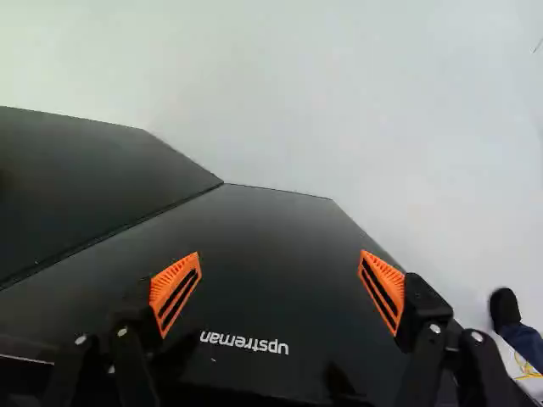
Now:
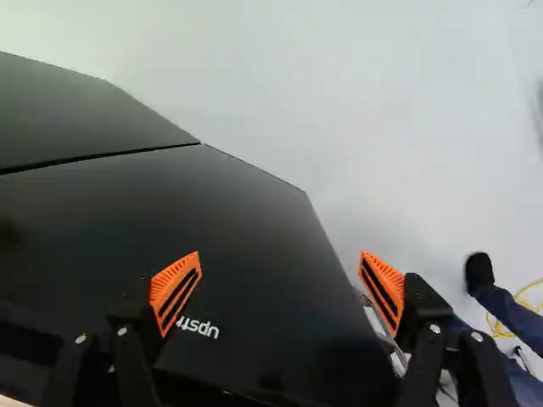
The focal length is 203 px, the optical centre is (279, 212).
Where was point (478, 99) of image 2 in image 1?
[490, 138]
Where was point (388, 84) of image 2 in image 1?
[400, 127]
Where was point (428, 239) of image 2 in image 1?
[449, 274]
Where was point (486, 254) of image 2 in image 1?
[510, 290]
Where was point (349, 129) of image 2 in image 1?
[363, 168]
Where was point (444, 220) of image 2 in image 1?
[464, 255]
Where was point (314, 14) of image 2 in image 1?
[329, 69]
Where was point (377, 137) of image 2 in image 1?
[392, 175]
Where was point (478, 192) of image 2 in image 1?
[497, 227]
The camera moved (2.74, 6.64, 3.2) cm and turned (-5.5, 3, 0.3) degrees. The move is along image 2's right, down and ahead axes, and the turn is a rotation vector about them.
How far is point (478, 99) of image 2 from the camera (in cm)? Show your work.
Match in image 1: (490, 138)
Lens distortion: too large to triangulate
Depth by eye ≈ 76.9 cm
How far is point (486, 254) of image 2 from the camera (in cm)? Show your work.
Match in image 1: (510, 290)
Lens distortion: too large to triangulate
Depth by eye ≈ 101.7 cm
